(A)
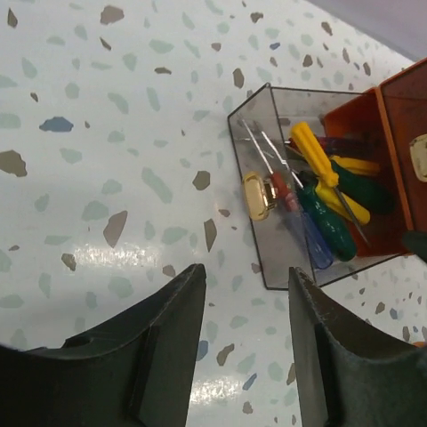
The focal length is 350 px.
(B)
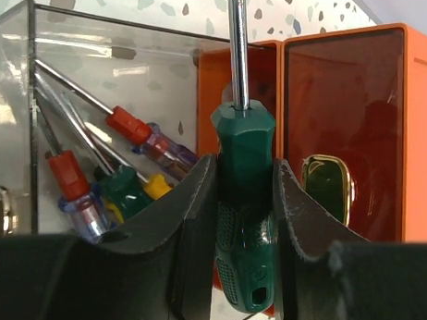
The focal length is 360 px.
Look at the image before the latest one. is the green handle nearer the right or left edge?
right
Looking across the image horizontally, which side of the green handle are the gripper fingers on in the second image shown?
right
